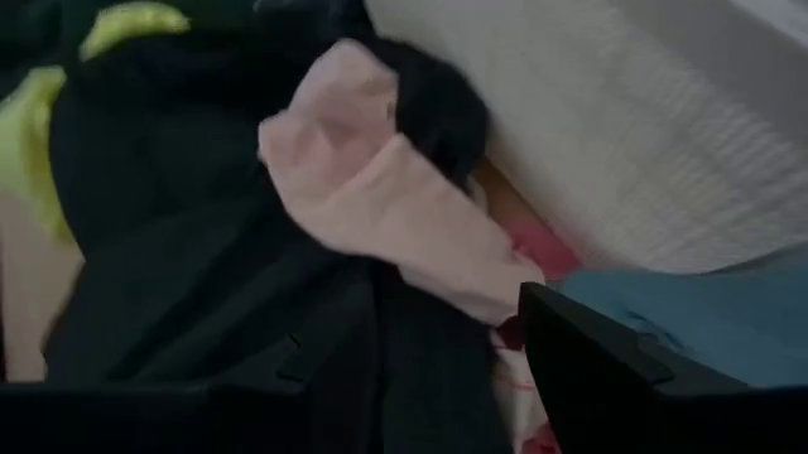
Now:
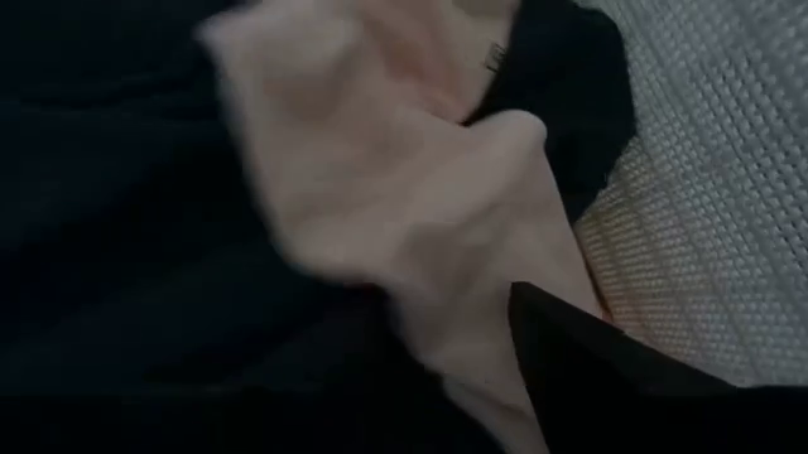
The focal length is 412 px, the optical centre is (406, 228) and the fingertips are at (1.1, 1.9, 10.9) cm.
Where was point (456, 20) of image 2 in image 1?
[364, 101]
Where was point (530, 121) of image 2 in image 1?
[396, 141]
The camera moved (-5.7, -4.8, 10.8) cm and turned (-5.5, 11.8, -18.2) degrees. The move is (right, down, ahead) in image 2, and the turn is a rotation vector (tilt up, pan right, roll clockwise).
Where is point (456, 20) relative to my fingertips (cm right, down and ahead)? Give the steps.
In image 1: (364, 101)
Lens distortion: small
With the camera's turn undone = (364, 101) rotated by (5.5, -11.8, 18.2) degrees = (326, 30)
Disparity in x = 326 − 456 = -130 px
Pixels from centre = 326 − 406 = -80 px
Depth = (focal length × move right − pixels from centre × move ahead) / disparity = (412 × (-5.7) − (-80) × 10.8) / (-130) = (-2348.4 − (-864)) / (-130) = -1484.4 / (-130) = 11.4 cm
Right of the camera = (x − centre x) × depth / focal length = (456 − 406) × 11.4 / 412 = 1.4 cm
Down from the camera = (y − centre y) × depth / focal length = (20 − 228) × 11.4 / 412 = -5.8 cm
From the fingertips = (right, down, depth) − fingertips = (1.4, -5.8, 11.4) − (1.1, 1.9, 10.9) = (0.3, -7.7, 0.5) cm
Would the fingertips close on that exact spot? no
